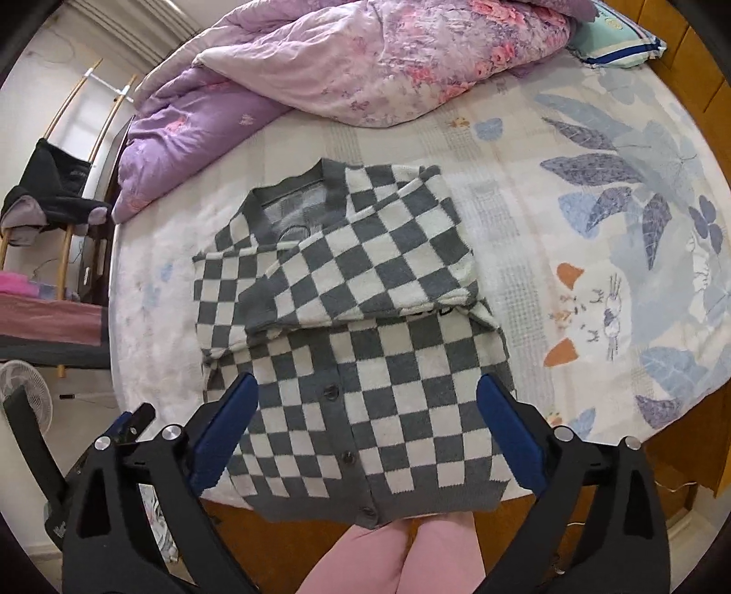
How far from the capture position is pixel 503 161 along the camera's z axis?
0.409 meters

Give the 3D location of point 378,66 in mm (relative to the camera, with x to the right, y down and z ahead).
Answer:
(26, -416, 386)

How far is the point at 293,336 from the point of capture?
0.438 m

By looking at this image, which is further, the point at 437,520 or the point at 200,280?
the point at 200,280

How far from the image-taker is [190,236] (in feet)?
1.832

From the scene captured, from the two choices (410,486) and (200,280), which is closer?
(410,486)

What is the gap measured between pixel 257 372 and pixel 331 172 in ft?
1.238

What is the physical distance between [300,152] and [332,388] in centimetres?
46.8

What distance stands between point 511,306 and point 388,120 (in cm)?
40.8

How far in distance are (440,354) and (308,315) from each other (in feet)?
0.655

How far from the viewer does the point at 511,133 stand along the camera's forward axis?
1.351 feet

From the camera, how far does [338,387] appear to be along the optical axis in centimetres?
40.1

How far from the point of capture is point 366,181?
17.87 inches

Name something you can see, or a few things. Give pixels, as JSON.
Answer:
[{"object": "striped pillow", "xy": [612, 41]}, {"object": "fan", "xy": [30, 387]}]

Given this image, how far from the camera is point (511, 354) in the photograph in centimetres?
36.1

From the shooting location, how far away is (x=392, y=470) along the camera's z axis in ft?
1.184

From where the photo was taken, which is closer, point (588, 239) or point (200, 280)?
point (588, 239)

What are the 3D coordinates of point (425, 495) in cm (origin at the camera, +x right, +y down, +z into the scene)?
(9.4, 31.0, 33.8)
